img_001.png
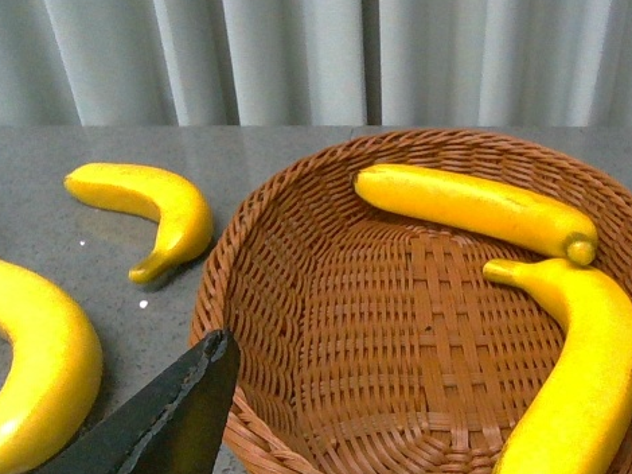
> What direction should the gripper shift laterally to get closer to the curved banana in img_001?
Left.
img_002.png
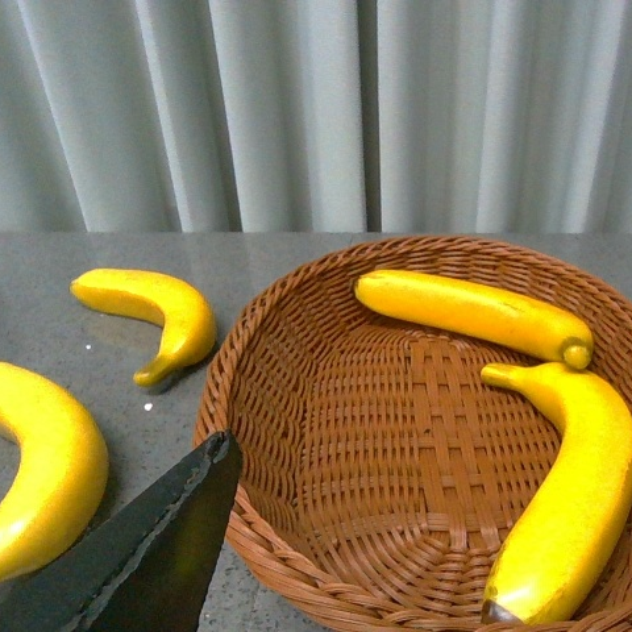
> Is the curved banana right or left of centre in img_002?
Left.
